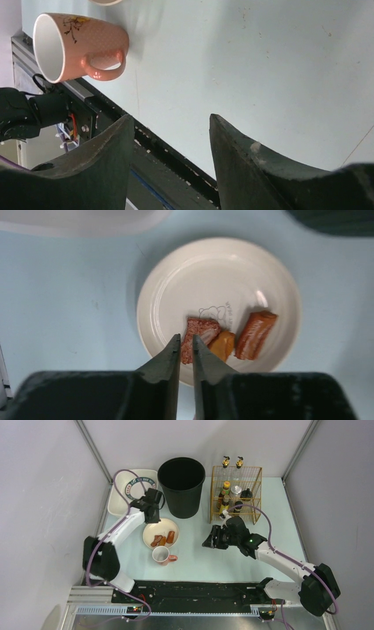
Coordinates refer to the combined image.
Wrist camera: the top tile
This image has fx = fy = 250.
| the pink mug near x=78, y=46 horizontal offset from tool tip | left by 10.5 centimetres |
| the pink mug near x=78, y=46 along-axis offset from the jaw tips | 13.4 centimetres |
